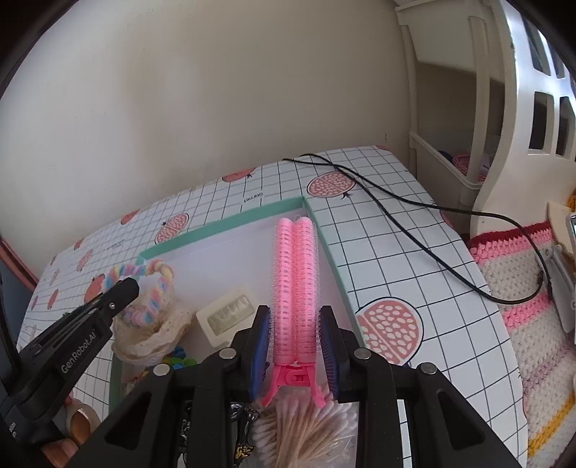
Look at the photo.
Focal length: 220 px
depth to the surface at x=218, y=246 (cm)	25.4
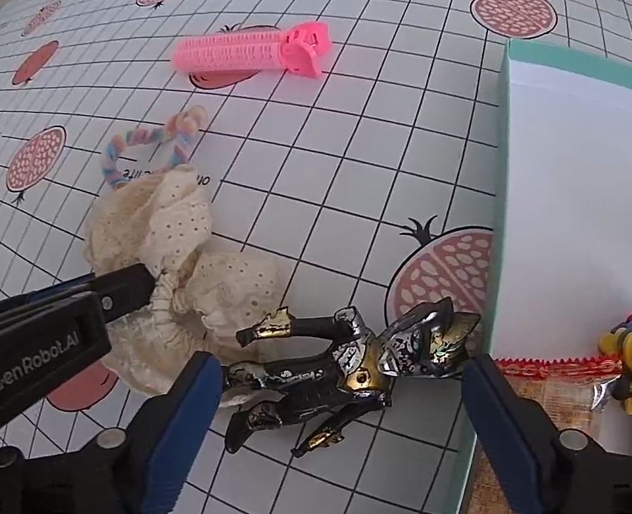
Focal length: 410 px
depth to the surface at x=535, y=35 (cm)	21.1
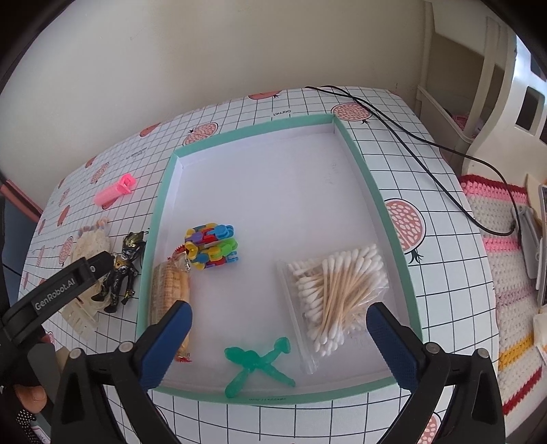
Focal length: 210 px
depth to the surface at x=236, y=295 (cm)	17.8
